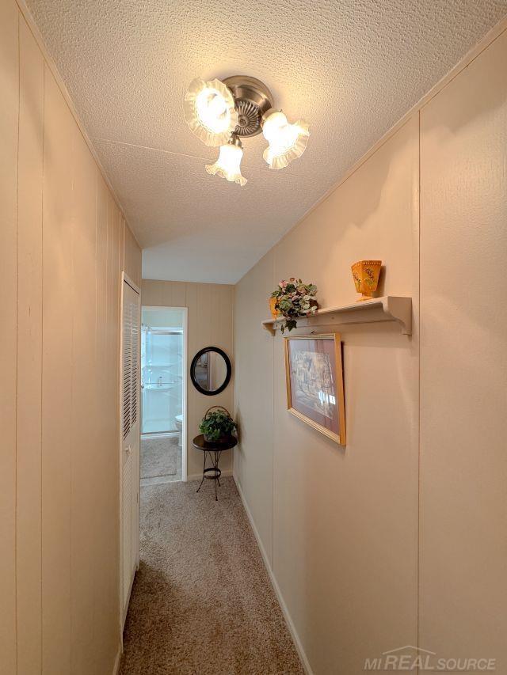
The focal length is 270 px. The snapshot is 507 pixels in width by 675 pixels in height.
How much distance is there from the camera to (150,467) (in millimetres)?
3924

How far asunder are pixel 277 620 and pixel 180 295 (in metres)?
3.19

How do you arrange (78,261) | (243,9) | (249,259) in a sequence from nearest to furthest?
(243,9) → (78,261) → (249,259)

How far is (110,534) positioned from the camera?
1.34 metres

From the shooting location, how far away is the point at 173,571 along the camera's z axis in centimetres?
209

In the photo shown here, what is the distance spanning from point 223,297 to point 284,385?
2.09 m

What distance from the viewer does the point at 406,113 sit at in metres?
0.86

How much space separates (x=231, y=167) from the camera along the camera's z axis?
837mm

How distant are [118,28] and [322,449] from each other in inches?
64.1

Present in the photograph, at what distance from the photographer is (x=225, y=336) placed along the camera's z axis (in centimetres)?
367

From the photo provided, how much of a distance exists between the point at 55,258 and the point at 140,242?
1.41 meters

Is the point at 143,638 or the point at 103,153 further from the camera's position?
the point at 143,638

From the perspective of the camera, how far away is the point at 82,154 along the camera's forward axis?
0.95m

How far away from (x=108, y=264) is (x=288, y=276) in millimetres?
1088

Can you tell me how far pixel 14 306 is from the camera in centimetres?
57

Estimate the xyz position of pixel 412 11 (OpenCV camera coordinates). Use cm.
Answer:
(35, -72, 59)

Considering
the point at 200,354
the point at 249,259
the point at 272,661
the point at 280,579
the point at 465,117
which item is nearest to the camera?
the point at 465,117

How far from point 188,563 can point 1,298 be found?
8.29ft

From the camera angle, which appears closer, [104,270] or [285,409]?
[104,270]

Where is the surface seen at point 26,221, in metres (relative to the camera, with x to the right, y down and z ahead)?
(-0.52, -0.26, 0.61)

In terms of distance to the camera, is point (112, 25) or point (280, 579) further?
point (280, 579)

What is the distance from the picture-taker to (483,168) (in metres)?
0.66

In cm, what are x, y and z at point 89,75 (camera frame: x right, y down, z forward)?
(-45, -73, 74)
